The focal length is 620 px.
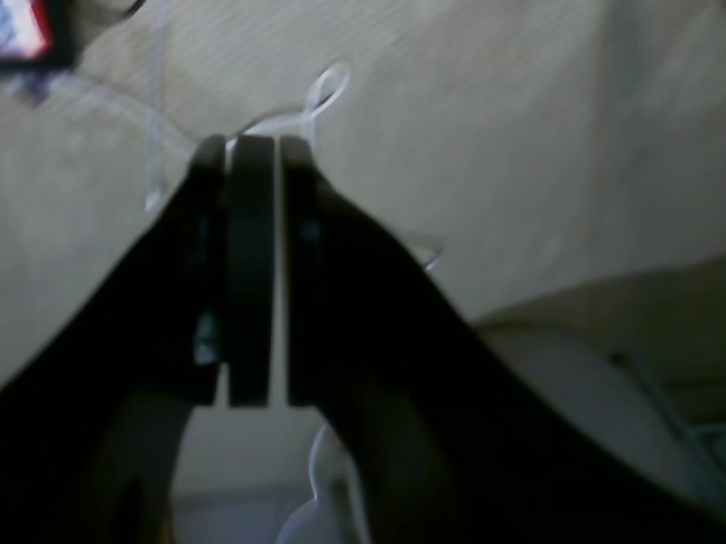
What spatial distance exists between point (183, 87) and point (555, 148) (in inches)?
8.30

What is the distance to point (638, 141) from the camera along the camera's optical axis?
1.244 feet

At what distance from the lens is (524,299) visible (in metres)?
0.445

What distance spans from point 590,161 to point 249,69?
0.211 meters

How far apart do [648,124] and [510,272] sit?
0.118 metres

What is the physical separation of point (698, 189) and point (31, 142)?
397mm

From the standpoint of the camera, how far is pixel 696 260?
470 millimetres

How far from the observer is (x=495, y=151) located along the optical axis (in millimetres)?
353

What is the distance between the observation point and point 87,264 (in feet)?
1.059

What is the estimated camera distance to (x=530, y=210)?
391 mm

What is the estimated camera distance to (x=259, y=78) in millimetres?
282

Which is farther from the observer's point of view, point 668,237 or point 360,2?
point 668,237

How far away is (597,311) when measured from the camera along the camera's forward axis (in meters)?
0.477

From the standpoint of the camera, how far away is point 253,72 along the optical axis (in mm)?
279

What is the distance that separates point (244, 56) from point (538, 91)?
15.7 cm

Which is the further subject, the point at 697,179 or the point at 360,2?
the point at 697,179

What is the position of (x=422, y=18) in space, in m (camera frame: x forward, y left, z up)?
(0.287, -0.027, 0.118)

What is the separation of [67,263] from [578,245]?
12.49 inches

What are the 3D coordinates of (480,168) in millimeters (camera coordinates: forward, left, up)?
(358, -64, 59)

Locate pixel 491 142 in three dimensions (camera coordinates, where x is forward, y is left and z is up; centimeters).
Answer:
(34.8, -6.8, 7.1)
